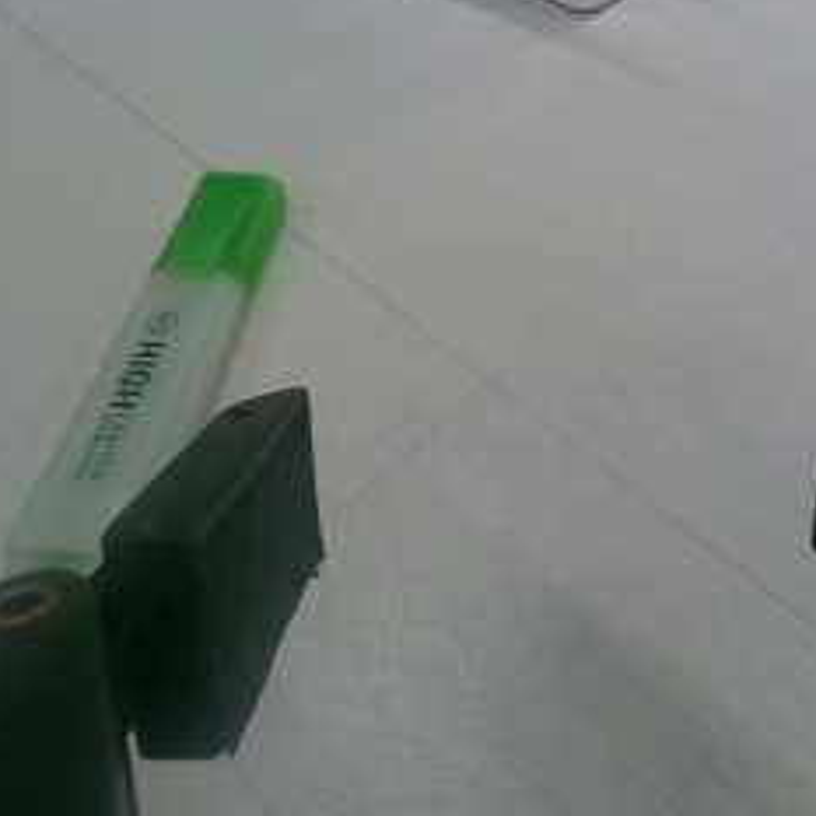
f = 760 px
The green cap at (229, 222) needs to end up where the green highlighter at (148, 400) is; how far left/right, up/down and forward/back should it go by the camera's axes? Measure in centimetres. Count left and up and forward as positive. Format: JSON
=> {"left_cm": 0.5, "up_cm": -4.6, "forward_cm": -3.4}
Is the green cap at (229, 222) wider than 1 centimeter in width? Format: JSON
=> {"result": true}
